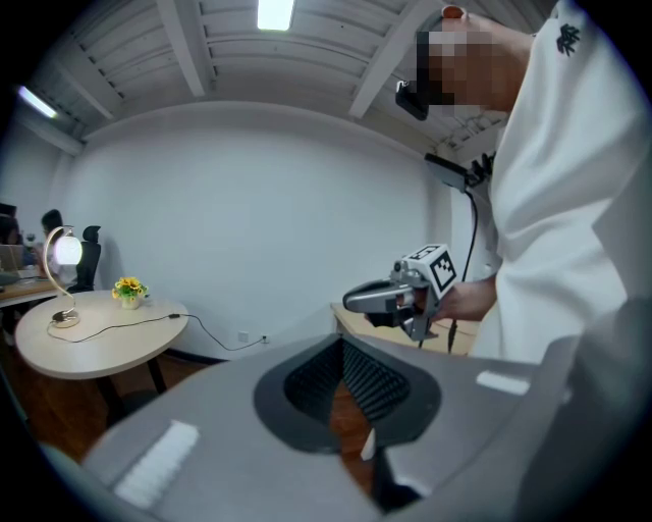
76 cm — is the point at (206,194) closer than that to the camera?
Nope.
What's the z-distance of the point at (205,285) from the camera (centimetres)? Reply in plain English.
I'd say 108 cm.
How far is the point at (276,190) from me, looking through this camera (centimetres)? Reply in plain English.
Somewhere near 121 cm.
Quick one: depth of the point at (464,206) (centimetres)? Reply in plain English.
The point at (464,206) sits about 158 cm away.
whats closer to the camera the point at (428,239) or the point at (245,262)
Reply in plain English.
The point at (245,262) is closest.
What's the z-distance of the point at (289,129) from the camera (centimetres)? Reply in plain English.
It's roughly 120 cm from the lens.
